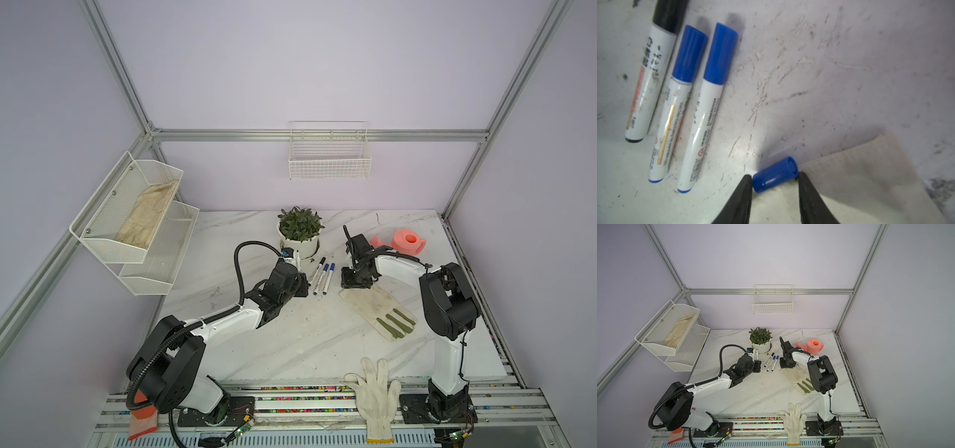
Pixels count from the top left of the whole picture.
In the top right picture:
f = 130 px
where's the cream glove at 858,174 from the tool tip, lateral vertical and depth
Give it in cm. 5.6cm right, 1.5cm up, 0.8cm back
